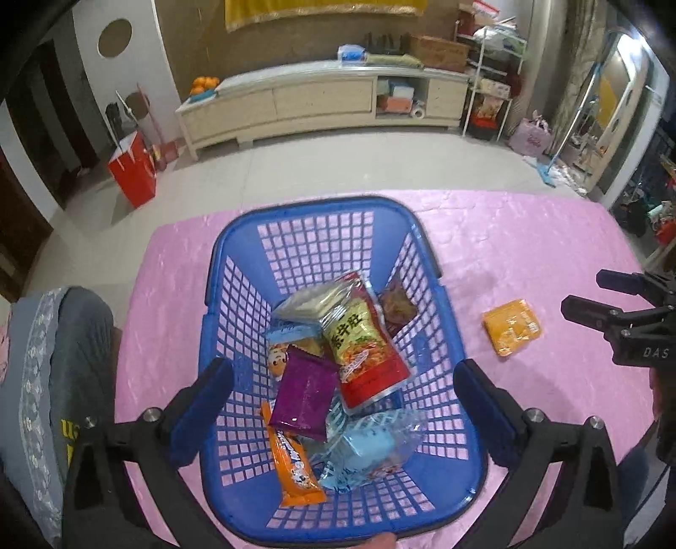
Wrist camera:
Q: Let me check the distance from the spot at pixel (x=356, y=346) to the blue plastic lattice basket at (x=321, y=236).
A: Roughly 4.3 in.
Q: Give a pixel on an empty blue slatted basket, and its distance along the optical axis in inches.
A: I don't see an empty blue slatted basket.
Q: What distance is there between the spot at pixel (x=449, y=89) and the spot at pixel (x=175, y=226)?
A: Roughly 62.6 in.
